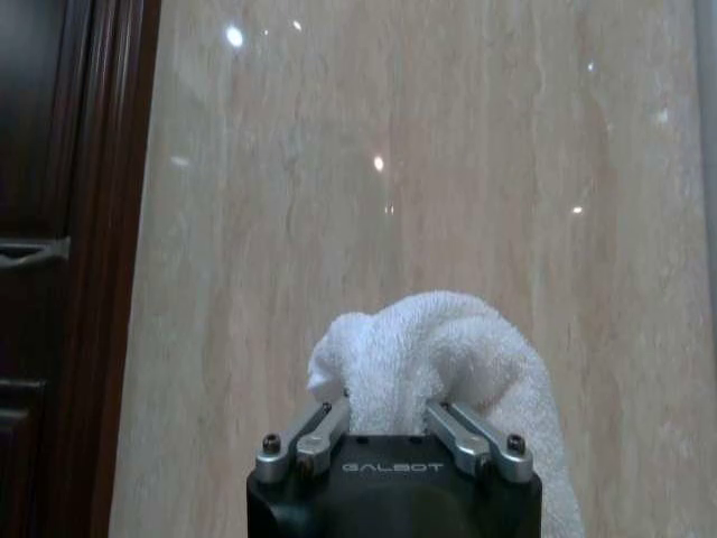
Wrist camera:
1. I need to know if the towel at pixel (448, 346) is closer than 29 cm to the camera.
yes
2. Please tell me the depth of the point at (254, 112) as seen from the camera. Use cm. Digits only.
30.7
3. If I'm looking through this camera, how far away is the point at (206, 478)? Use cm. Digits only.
27.2
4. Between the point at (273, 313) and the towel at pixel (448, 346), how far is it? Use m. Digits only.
0.161
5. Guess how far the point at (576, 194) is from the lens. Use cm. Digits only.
25.6
